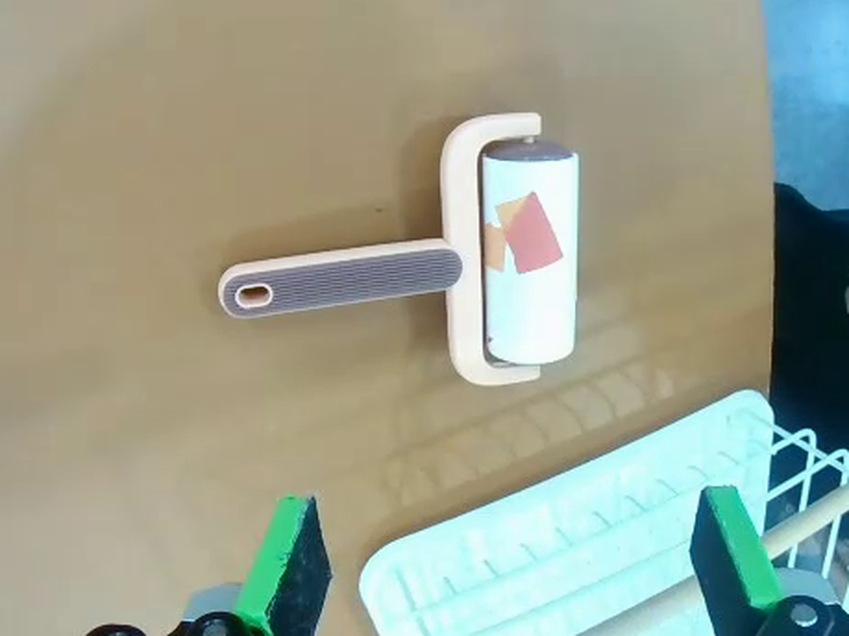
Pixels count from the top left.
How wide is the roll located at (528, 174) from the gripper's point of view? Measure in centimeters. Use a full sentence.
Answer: The roll located at (528, 174) is roughly 4.2 centimeters across.
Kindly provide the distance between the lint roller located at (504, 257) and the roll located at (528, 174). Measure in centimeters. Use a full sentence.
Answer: The direct distance between the lint roller located at (504, 257) and the roll located at (528, 174) works out to 4.0 centimeters.
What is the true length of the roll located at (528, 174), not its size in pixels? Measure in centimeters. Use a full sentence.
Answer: In real life, the roll located at (528, 174) is about 10.5 centimeters long.
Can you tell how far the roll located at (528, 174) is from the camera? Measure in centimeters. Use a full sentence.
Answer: In this image, the depth of the roll located at (528, 174) is roughly 28.2 centimeters.
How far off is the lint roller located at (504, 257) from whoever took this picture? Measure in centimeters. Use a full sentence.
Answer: The lint roller located at (504, 257) is at a depth of 30.1 centimeters.
